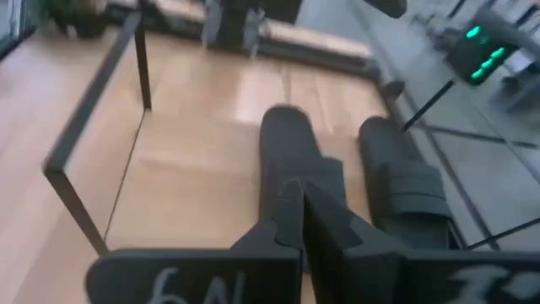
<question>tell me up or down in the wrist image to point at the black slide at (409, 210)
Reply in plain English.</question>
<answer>Needs to go down.</answer>
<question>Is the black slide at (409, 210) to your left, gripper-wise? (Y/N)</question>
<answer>N</answer>
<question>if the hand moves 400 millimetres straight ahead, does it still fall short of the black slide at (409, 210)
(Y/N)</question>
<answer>N</answer>
